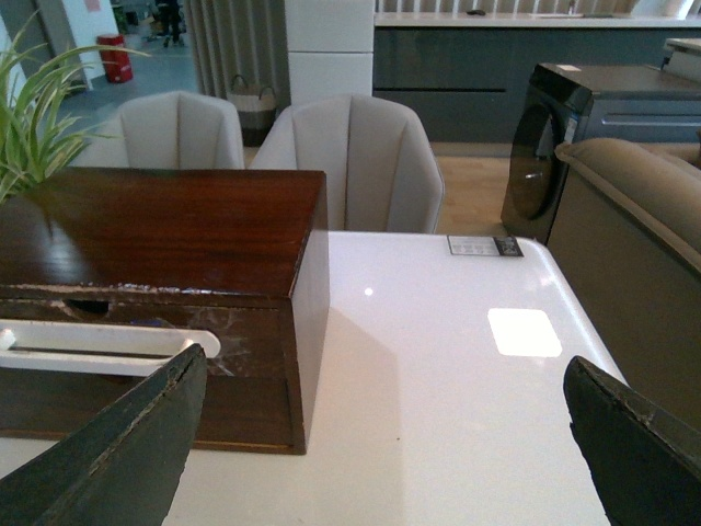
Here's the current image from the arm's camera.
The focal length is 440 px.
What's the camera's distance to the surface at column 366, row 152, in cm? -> 110.2 centimetres
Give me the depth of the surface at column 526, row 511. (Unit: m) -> 0.423 metres
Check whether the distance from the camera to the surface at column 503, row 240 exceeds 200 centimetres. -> No
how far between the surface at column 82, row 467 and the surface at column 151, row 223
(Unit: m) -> 0.409 metres
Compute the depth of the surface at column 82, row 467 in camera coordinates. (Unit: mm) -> 63 millimetres
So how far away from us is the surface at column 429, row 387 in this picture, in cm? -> 55.4 centimetres
